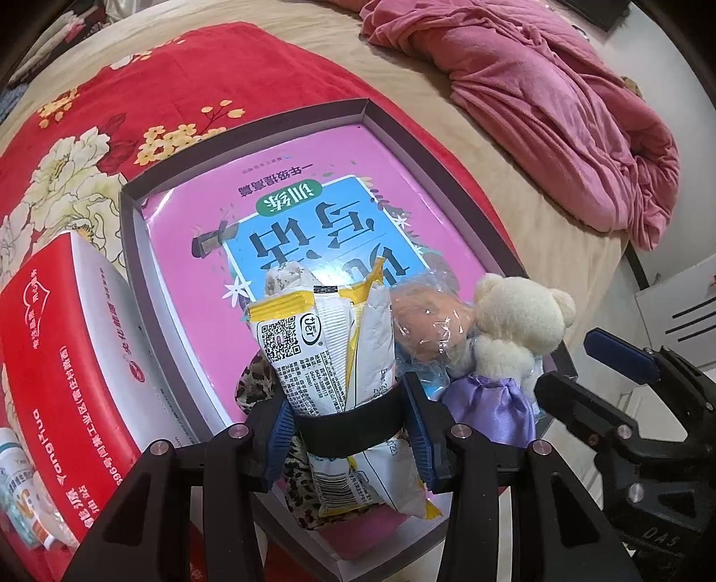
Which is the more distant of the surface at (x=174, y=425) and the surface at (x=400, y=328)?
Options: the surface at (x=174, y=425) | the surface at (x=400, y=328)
the surface at (x=400, y=328)
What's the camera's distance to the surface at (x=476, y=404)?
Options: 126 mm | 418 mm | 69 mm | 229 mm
126 mm
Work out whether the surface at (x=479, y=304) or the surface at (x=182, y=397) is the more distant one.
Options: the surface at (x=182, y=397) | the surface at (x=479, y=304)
the surface at (x=479, y=304)
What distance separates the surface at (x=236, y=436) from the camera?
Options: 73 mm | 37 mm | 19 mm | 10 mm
73 mm
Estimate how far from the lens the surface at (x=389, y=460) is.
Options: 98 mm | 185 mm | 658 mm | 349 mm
98 mm
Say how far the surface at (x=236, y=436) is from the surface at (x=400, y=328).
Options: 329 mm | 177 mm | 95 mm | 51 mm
95 mm
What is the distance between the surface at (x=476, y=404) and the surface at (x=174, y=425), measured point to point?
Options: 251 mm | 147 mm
147 mm
